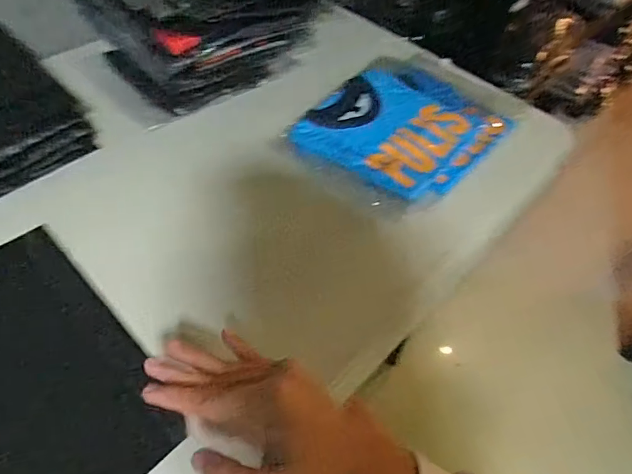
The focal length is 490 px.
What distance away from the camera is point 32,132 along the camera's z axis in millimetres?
529

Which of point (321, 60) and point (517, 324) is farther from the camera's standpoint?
point (517, 324)

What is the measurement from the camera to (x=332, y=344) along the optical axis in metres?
0.45

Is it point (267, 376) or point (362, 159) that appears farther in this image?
point (362, 159)

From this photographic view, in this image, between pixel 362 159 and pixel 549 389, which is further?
pixel 549 389

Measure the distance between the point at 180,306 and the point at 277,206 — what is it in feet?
0.49

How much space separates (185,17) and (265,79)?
0.16 metres

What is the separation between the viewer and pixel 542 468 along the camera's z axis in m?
1.10

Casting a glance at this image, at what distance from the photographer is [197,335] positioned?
1.368 feet

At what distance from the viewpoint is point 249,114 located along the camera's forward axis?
619 mm

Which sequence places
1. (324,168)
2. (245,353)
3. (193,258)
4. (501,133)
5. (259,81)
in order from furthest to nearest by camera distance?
(259,81), (501,133), (324,168), (193,258), (245,353)

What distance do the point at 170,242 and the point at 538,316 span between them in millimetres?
826

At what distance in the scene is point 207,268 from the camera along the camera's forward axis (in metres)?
0.50

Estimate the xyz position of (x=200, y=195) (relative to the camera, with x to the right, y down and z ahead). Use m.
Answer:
(-0.129, -0.047, 0.545)

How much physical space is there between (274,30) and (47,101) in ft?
1.01

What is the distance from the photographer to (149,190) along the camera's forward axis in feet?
1.79

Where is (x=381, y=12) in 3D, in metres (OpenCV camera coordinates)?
(0.126, -0.431, 0.930)

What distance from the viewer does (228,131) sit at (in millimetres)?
599

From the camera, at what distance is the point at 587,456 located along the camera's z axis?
1.01 m

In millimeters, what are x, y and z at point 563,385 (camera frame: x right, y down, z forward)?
(518, 311, 1016)

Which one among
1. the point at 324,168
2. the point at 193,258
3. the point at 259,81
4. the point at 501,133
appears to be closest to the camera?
the point at 193,258

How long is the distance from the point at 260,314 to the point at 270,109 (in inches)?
11.31

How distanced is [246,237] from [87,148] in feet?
0.74
